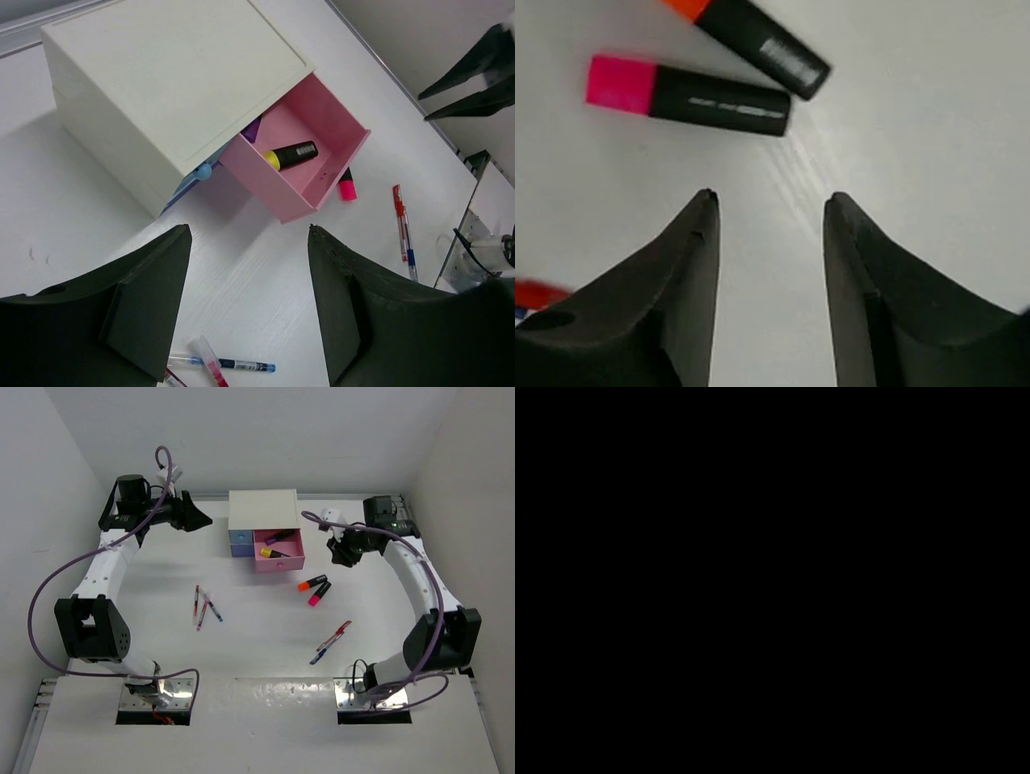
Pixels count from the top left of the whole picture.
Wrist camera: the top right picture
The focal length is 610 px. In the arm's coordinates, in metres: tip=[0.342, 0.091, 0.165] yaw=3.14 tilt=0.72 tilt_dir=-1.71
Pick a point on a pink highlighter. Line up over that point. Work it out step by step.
Pink highlighter: at (687, 93)
Going straight down, the gripper lands at: (736, 116)
Error right in the picture: about -0.025 m
Error up in the picture: about 0.012 m
Picture right, in the arm's axes = (cos(yaw), sin(yaw)) = (cos(3.14), sin(3.14)) = (-1.000, 0.002)
Picture up, in the arm's axes = (-sin(yaw), cos(yaw)) = (-0.002, -1.000)
Move = error right * picture right + error up * picture up = -0.025 * (-1.000, 0.002) + 0.012 * (-0.002, -1.000) = (0.025, -0.012) m
New position = tip + move = (0.342, 0.091) + (0.025, -0.012) = (0.367, 0.079) m
Distance to move = sqrt(0.025^2 + (-0.012)^2) = 0.028 m
Lined up before moving (within 0.02 m)? 0.028 >= 0.02, so no
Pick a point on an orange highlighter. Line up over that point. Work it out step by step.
Orange highlighter: at (737, 23)
Going straight down, the gripper lands at: (736, 116)
Error right in the picture: about 0.001 m
Error up in the picture: about 0.047 m
Picture right, in the arm's axes = (cos(yaw), sin(yaw)) = (cos(3.14), sin(3.14)) = (-1.000, 0.002)
Picture up, in the arm's axes = (-sin(yaw), cos(yaw)) = (-0.002, -1.000)
Move = error right * picture right + error up * picture up = 0.001 * (-1.000, 0.002) + 0.047 * (-0.002, -1.000) = (-0.001, -0.047) m
New position = tip + move = (0.342, 0.091) + (-0.001, -0.047) = (0.341, 0.044) m
Distance to move = sqrt((-0.001)^2 + (-0.047)^2) = 0.047 m
Lined up before moving (within 0.02 m)? 0.047 >= 0.02, so no
